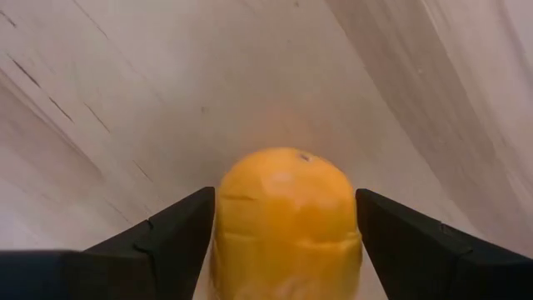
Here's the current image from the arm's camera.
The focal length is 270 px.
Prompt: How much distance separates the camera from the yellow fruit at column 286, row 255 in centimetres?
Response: Approximately 9.0 centimeters

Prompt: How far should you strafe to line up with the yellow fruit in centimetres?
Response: 0.3 centimeters left

